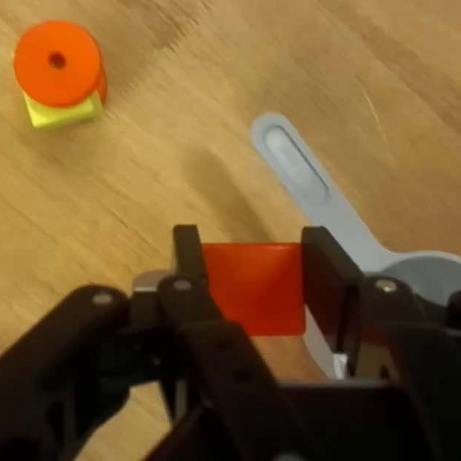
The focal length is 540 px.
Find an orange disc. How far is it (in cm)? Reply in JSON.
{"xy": [56, 64], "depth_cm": 22.1}
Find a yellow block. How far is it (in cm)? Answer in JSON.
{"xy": [49, 117], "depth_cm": 23.6}
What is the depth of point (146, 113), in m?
0.281
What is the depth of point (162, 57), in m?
0.281
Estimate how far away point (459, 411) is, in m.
0.079
